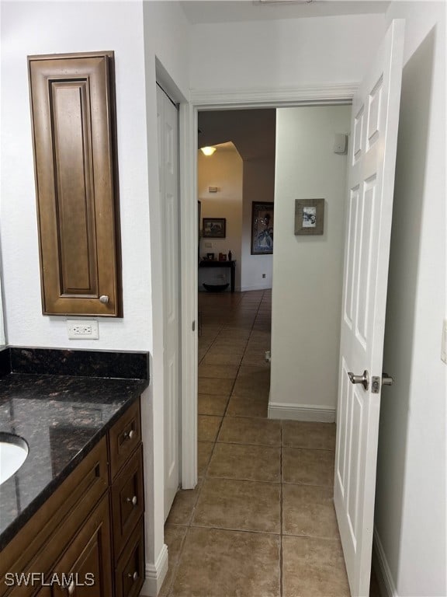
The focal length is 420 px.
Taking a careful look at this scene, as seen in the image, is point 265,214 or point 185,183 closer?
point 185,183

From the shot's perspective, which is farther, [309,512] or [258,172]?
[258,172]

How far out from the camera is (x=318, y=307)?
3090mm

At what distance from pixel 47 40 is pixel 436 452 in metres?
1.82

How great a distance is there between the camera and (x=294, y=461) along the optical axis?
269 cm

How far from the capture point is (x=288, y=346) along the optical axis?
3176mm

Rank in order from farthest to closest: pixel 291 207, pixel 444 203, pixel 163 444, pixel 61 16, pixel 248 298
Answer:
1. pixel 248 298
2. pixel 291 207
3. pixel 163 444
4. pixel 61 16
5. pixel 444 203

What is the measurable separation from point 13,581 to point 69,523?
22 centimetres

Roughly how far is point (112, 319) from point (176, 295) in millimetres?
601

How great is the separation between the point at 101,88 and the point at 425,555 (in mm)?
1805

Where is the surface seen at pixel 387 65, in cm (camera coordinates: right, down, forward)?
(52, -74, 133)

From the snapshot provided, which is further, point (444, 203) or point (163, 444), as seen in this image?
point (163, 444)

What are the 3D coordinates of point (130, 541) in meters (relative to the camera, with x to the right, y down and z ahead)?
(-0.33, 0.88, 1.52)

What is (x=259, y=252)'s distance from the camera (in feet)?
32.1

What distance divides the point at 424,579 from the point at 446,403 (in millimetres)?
576

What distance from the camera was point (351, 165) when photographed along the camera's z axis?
198cm

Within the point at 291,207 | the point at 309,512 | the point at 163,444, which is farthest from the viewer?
the point at 291,207

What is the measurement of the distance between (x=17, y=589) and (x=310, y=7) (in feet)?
7.52

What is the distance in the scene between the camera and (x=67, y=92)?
146cm

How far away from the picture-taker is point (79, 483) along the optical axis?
1.13 meters

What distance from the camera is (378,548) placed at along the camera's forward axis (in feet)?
5.97

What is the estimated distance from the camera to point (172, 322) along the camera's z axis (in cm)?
210

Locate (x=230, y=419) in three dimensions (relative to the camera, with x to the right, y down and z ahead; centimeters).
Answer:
(5, 93, 326)
